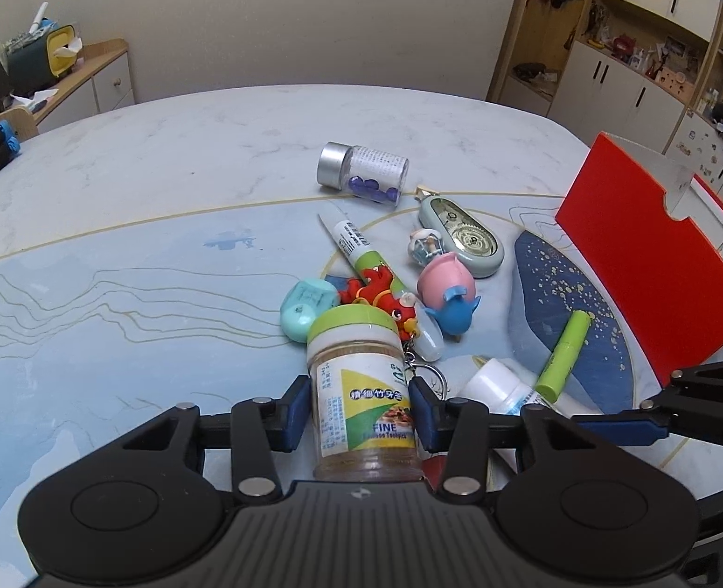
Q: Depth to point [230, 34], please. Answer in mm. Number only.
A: 783
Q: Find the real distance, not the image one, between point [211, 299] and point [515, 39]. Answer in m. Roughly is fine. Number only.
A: 3.20
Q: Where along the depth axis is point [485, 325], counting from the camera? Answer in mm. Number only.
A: 218
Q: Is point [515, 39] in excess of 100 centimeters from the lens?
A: yes
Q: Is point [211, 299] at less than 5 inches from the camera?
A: no
